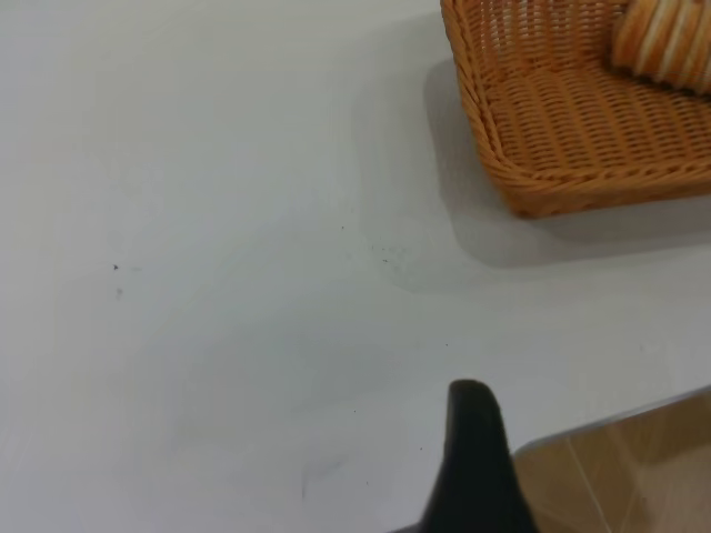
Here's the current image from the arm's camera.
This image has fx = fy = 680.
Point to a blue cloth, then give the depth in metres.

I can't answer that: there isn't a blue cloth in the photo.

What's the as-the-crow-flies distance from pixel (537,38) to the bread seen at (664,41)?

I'd say 0.093 m.

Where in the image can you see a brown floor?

(632,466)

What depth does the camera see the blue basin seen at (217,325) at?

I can't see the blue basin here.

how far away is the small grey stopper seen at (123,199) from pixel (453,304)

I can't find the small grey stopper in this picture.

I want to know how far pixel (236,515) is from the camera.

About 0.421 m from the camera.

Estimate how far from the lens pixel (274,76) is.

Looks like 0.580 m.

